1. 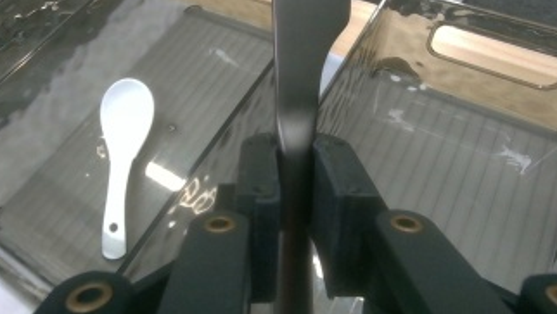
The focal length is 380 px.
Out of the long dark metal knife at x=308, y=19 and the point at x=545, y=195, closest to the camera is the long dark metal knife at x=308, y=19.
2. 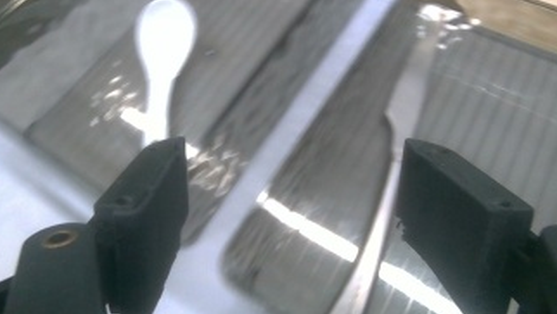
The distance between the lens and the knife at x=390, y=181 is 23.7 cm.
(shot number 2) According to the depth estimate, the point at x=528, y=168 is 24.1 cm from the camera.
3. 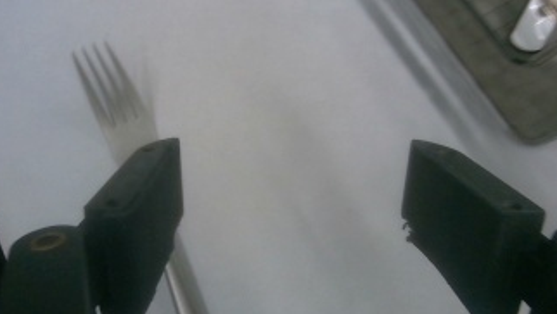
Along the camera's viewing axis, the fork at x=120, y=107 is 19.2 cm out.
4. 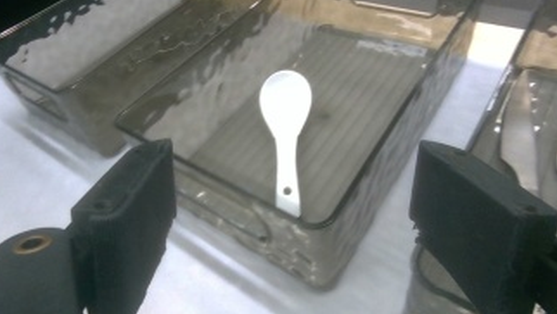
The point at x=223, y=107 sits 31.9 cm from the camera.
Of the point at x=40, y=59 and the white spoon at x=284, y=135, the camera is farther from the point at x=40, y=59.
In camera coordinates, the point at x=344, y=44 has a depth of 37.7 cm.
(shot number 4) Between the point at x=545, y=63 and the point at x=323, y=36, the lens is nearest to the point at x=545, y=63.
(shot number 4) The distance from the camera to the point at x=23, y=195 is 30.2 cm.
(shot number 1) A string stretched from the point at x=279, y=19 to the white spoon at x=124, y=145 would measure 22.4 cm.
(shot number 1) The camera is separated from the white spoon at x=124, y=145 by 27.0 cm.
